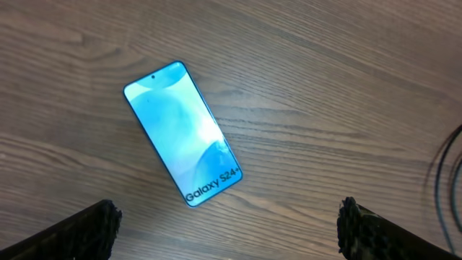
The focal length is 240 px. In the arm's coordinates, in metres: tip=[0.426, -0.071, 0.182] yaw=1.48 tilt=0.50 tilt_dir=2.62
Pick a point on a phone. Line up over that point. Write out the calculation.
Phone: pixel (164, 97)
Where the gripper would land: (195, 158)
Error right in the picture ≈ -0.036 m
Error up in the picture ≈ 0.071 m
Picture right, in the arm's axes = (cos(yaw), sin(yaw)) = (cos(1.48), sin(1.48)) = (0.091, 0.996)
Picture up, in the arm's axes = (-sin(yaw), cos(yaw)) = (-0.996, 0.091)
Move = error right × picture right + error up × picture up = -0.036 × (0.091, 0.996) + 0.071 × (-0.996, 0.091) = (-0.074, -0.029) m
New position = tip + move = (0.426, -0.071) + (-0.074, -0.029) = (0.352, -0.100) m
Length of the move = √((-0.074)² + (-0.029)²) = 0.079 m
Lined up before moving (within 0.02 m)? 0.079 ≥ 0.02, so no
